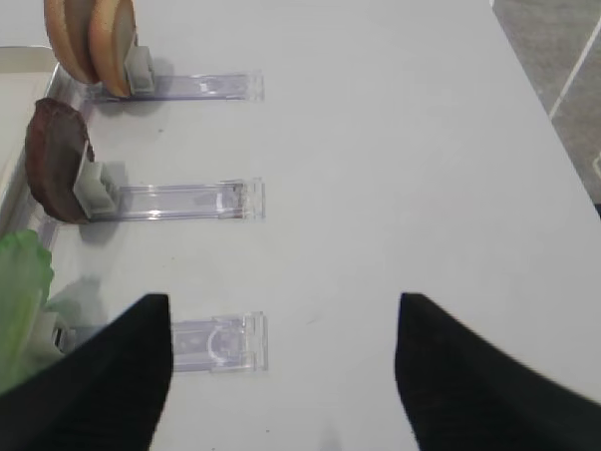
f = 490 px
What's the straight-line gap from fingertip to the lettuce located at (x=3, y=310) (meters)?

Approximately 0.204 m.

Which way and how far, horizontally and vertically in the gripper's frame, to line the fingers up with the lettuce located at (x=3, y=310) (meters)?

Left 0.148 m / down 0.070 m.

